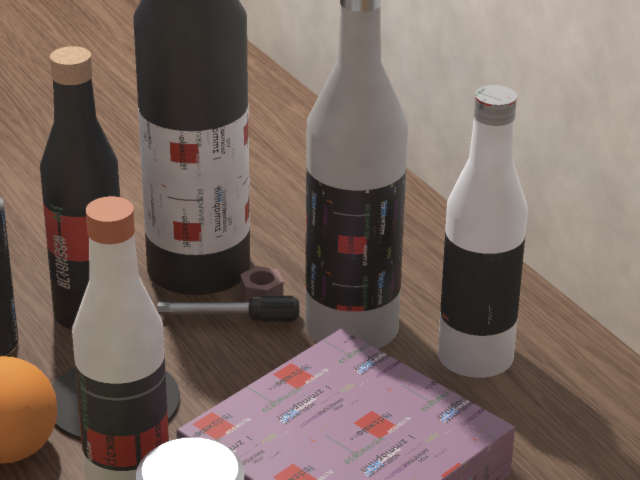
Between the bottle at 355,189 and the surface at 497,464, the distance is 0.23 m.
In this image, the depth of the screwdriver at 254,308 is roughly 1.32 m.
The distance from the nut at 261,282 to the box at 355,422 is 0.25 m.
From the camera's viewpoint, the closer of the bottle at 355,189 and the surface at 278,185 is the bottle at 355,189.
